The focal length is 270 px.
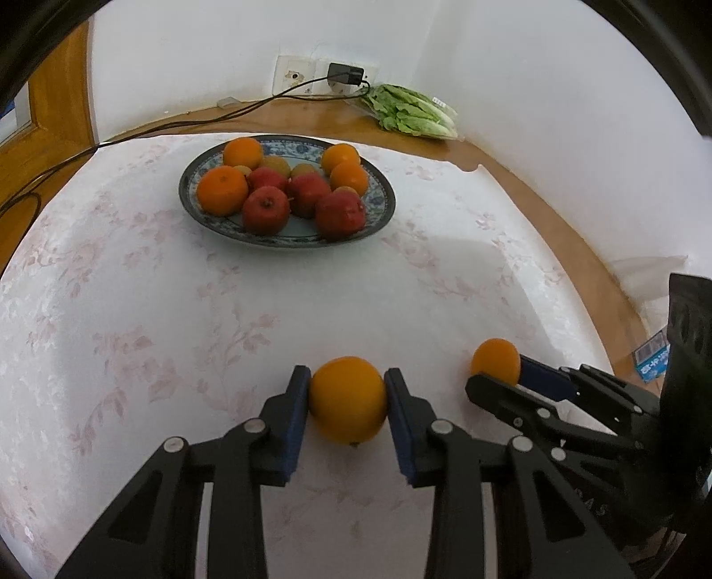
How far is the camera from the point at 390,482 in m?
0.110

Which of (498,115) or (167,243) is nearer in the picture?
(167,243)

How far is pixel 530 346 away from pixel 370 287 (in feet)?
0.465

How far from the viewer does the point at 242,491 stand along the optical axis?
5.2 centimetres

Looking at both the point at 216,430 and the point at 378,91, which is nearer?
the point at 216,430

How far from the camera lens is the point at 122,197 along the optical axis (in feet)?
0.550

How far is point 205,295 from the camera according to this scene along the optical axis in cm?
14.2

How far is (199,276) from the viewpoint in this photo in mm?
147

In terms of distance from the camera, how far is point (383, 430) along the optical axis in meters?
0.125

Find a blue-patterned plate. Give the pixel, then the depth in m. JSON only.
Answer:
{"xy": [285, 243], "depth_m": 0.163}

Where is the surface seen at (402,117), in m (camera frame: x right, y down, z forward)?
(0.104, -0.337, 0.402)

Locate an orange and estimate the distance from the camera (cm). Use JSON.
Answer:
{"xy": [346, 401], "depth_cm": 9.8}

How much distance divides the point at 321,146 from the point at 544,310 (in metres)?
0.279

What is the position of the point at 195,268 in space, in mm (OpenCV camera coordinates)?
(-92, -22, 149)

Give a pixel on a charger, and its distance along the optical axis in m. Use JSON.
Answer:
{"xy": [346, 74], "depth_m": 0.376}

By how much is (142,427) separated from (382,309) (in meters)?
0.150

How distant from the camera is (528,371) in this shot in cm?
14.0

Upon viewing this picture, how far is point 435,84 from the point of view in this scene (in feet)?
1.703

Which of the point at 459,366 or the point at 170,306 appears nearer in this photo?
the point at 170,306

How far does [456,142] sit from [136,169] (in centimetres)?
60.6
